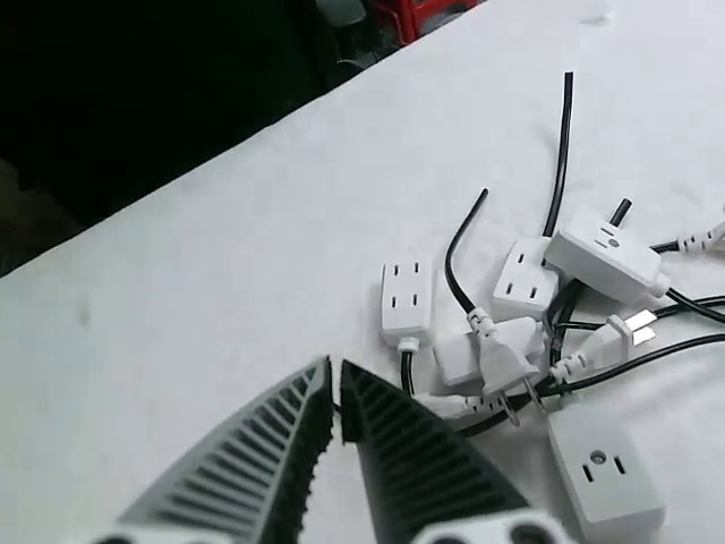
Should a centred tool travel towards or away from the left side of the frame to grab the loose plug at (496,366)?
away from
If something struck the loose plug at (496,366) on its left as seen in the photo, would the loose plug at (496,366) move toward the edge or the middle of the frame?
the edge
